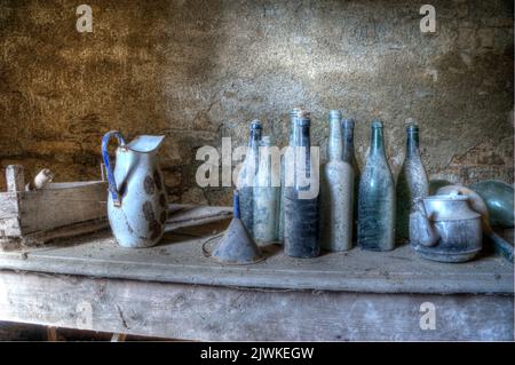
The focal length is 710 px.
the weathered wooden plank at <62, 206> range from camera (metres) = 1.68
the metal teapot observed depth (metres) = 1.45
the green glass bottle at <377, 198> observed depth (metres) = 1.54
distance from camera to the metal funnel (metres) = 1.53
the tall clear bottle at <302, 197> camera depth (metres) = 1.50
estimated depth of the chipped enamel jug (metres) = 1.56
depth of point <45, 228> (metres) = 1.64
